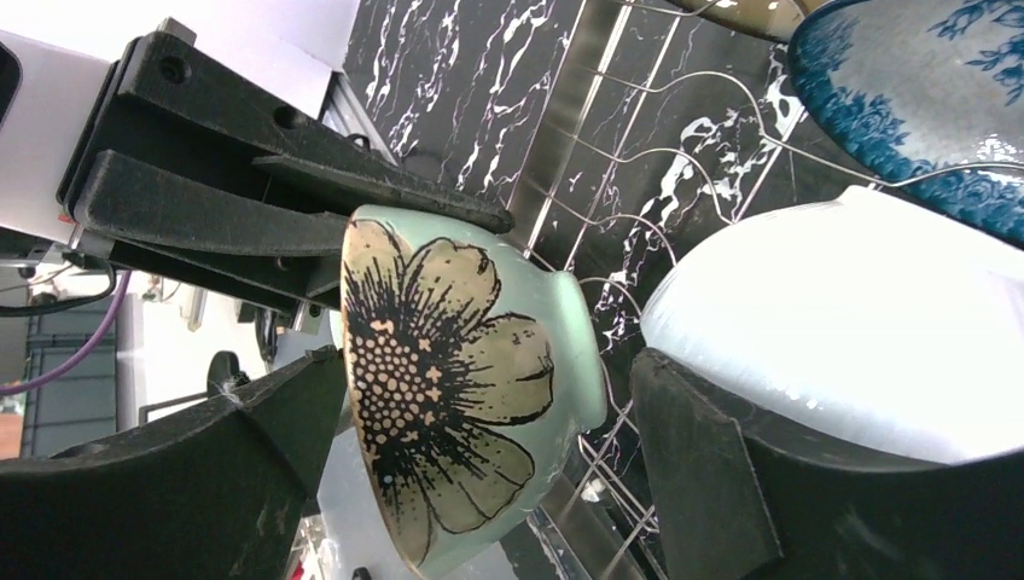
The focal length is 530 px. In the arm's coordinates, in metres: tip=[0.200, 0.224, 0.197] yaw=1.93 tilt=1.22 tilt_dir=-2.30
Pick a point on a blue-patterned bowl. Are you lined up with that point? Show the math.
Blue-patterned bowl: pixel (905, 65)
Going straight down, the gripper lands at: (778, 352)
Error right in the picture ~ 0.078 m
Error up in the picture ~ 0.091 m
Picture right, in the arm's axes = (cos(yaw), sin(yaw)) = (cos(1.93), sin(1.93)) = (-0.352, 0.936)
Picture up, in the arm's axes = (-sin(yaw), cos(yaw)) = (-0.936, -0.352)
Move = error right * picture right + error up * picture up = 0.078 * (-0.352, 0.936) + 0.091 * (-0.936, -0.352) = (-0.113, 0.041) m
Goal = tip + move = (0.200, 0.224) + (-0.113, 0.041) = (0.087, 0.265) m
Distance to move = sqrt((-0.113)**2 + 0.041**2) = 0.120 m
Lined up (within 0.02 m)? 0.120 >= 0.02, so no
